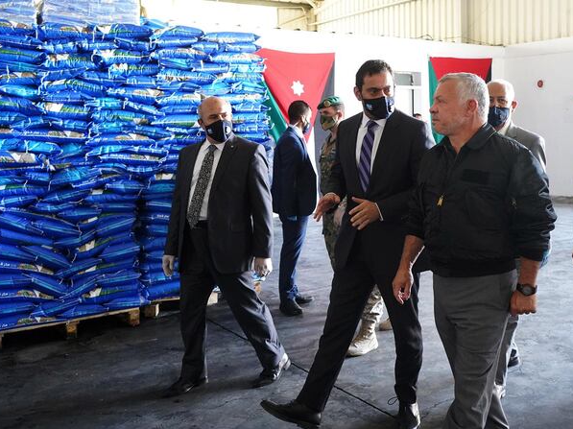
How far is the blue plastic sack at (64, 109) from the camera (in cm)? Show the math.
Opposite edges: (38, 106), (89, 112)
Real size ≈ 37.1 cm
Size in pixels = √((89 − 38)² + (112 − 106)²) = 51 px
Focal length ≈ 670 px
Distance from the camera = focal length × real size ÷ size in pixels = 670 × 37.1 ÷ 51 = 487.4 cm
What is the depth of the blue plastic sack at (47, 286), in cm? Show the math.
Opposite edges: (27, 275), (67, 291)
Real size ≈ 31.4 cm
Size in pixels = √((67 − 27)² + (291 − 275)²) = 43 px
Distance from the camera = focal length × real size ÷ size in pixels = 670 × 31.4 ÷ 43 = 489.3 cm
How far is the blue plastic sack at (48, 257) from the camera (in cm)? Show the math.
Opposite edges: (22, 246), (66, 268)
Real size ≈ 35.9 cm
Size in pixels = √((66 − 22)² + (268 − 246)²) = 49 px
Distance from the camera = focal length × real size ÷ size in pixels = 670 × 35.9 ÷ 49 = 490.9 cm
